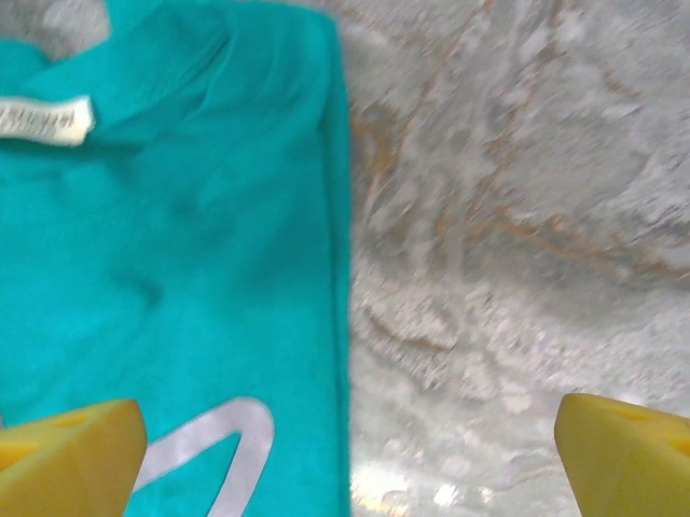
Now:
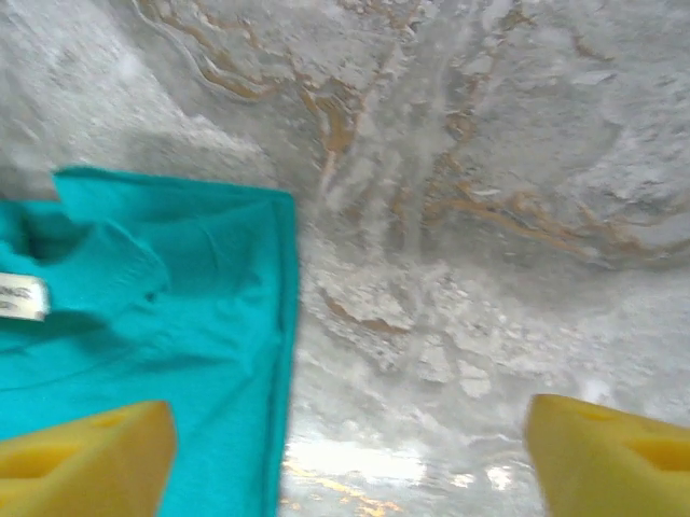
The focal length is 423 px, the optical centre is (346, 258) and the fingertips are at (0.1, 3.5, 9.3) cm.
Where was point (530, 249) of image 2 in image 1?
[566, 269]
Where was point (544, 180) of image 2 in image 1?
[578, 204]
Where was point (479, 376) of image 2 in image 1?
[519, 392]
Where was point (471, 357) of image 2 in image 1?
[511, 373]
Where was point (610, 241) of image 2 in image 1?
[639, 262]
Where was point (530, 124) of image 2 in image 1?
[565, 152]
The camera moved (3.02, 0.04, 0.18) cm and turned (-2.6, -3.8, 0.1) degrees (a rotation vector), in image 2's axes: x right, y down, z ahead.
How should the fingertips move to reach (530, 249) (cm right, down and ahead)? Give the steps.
Match in image 1: (566, 269)
Lens distortion: small
Corrected for the turn = (566, 269) rotated by (2.6, 3.8, -0.1) degrees = (603, 249)
Shift in x = 603 − 530 = 73 px
Pixels from centre = 603 − 346 = 257 px
Depth = (focal length × move right − pixels from centre × move ahead) ÷ shift = (423 × 3.02 − 257 × 0.18) ÷ 73 = (1277.46 − 46.26) ÷ 73 = 1231.2 ÷ 73 = 16.9 cm
Right of the camera = (x − centre x) × depth ÷ focal length = (530 − 346) × 16.9 ÷ 423 = 7.4 cm
Down from the camera = (y − centre y) × depth ÷ focal length = (249 − 258) × 16.9 ÷ 423 = -0.4 cm
Offset = (right, down, depth) − fingertips = (7.4, -0.4, 16.9) − (0.1, 3.5, 9.3) = (7.3, -3.9, 7.6) cm
Is that point where the fingertips would close? no
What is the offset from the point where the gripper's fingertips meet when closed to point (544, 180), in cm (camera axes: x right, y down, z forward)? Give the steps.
Match in image 1: (578, 204)
Lens distortion: small
Corrected for the turn = (578, 204) rotated by (2.6, 3.8, -0.1) degrees = (618, 181)
Shift in x = 618 − 544 = 74 px
Pixels from centre = 618 − 346 = 272 px
Depth = (focal length × move right − pixels from centre × move ahead) ÷ shift = (423 × 3.02 − 272 × 0.18) ÷ 74 = (1277.46 − 48.96) ÷ 74 = 1228.5 ÷ 74 = 16.6 cm
Right of the camera = (x − centre x) × depth ÷ focal length = (544 − 346) × 16.6 ÷ 423 = 7.8 cm
Down from the camera = (y − centre y) × depth ÷ focal length = (180 − 258) × 16.6 ÷ 423 = -3.1 cm
Offset = (right, down, depth) − fingertips = (7.8, -3.1, 16.6) − (0.1, 3.5, 9.3) = (7.7, -6.6, 7.3) cm
Is that point where the fingertips would close? no
